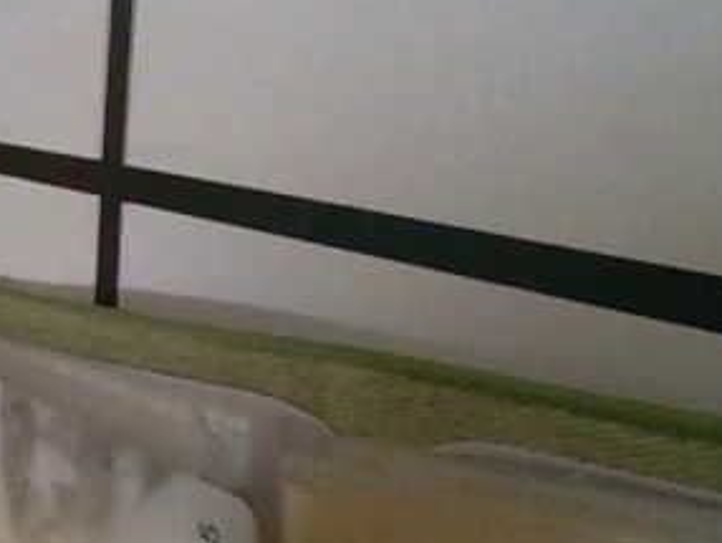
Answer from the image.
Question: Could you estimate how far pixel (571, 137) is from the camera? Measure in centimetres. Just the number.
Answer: 7.9

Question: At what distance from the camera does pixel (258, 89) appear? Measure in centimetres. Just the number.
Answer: 9.4

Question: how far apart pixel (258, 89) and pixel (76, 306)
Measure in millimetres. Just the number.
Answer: 34

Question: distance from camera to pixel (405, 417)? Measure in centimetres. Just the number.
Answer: 8.6

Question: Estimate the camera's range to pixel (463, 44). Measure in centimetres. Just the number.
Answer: 8.3

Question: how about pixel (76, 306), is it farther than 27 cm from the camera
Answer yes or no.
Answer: no

